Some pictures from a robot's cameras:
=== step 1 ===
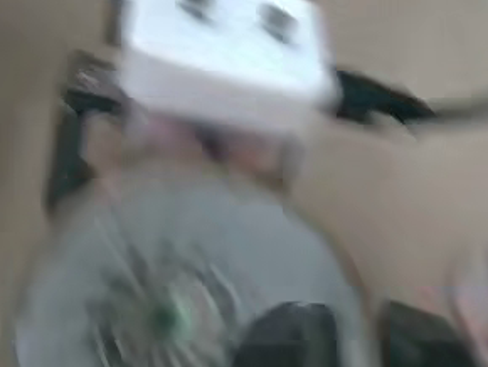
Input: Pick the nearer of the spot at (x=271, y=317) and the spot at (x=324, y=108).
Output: the spot at (x=271, y=317)
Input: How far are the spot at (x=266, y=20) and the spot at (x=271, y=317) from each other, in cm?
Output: approximately 10.9 cm
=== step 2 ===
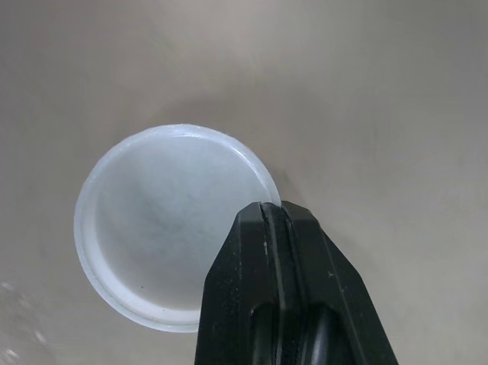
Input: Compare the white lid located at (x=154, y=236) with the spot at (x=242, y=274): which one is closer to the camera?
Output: the spot at (x=242, y=274)
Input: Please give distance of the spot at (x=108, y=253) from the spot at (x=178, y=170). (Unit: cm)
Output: approximately 3.7 cm
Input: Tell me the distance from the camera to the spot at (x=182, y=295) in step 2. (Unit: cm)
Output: approximately 10.3 cm
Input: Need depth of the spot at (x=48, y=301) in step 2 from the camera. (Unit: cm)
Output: approximately 14.9 cm
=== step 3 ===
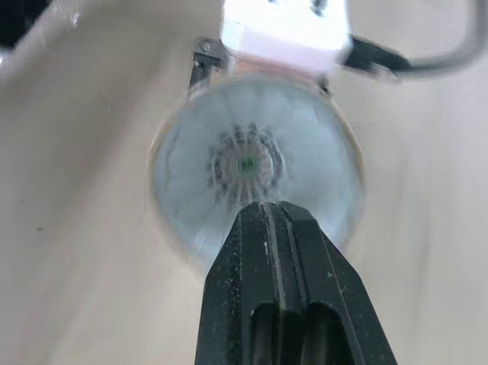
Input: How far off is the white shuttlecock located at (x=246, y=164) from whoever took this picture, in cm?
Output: approximately 12.2 cm
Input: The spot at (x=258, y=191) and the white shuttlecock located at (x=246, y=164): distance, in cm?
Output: approximately 1.2 cm
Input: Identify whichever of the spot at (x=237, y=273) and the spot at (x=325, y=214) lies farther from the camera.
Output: the spot at (x=325, y=214)
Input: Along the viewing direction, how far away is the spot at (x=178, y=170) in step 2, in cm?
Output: approximately 10.6 cm
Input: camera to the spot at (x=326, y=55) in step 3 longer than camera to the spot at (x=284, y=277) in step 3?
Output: yes
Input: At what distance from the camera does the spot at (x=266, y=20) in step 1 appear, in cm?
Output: approximately 17.3 cm
